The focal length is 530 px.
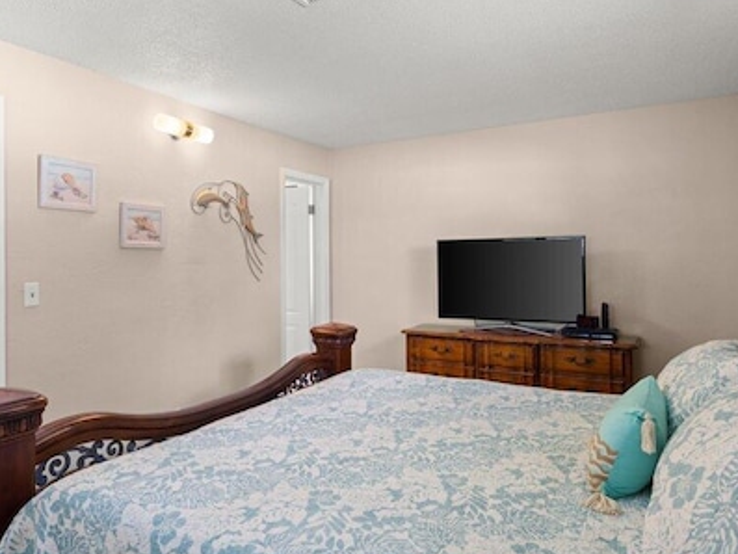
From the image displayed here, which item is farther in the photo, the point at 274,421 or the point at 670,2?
the point at 670,2

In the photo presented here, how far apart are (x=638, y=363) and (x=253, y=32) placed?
3.36 m

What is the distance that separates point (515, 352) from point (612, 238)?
111 centimetres

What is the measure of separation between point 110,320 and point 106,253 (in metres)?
0.39

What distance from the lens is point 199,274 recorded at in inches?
143

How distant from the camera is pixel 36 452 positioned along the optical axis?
1365 mm

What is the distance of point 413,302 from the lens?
4.69 m

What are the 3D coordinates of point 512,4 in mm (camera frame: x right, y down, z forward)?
(597, -1151, 2238)

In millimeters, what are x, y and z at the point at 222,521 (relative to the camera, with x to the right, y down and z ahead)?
(-326, 535, 1173)

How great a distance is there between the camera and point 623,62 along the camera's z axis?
295 centimetres

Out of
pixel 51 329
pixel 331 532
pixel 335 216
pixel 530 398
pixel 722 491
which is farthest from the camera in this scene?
pixel 335 216

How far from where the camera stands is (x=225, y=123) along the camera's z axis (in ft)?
12.6

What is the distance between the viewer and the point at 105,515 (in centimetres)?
122

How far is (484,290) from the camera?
4173 mm

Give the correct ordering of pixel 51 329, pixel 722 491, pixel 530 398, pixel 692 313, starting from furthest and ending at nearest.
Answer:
pixel 692 313 → pixel 51 329 → pixel 530 398 → pixel 722 491

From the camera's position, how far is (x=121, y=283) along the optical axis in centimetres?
308

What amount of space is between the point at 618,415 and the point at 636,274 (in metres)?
2.82

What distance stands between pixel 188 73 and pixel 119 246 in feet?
3.57

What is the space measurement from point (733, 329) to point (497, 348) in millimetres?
1510

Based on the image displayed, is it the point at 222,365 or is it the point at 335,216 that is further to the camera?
the point at 335,216

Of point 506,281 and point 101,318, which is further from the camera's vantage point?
point 506,281

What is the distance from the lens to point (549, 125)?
163 inches

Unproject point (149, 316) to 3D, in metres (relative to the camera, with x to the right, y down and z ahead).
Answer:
(-1.38, 0.25, 3.25)
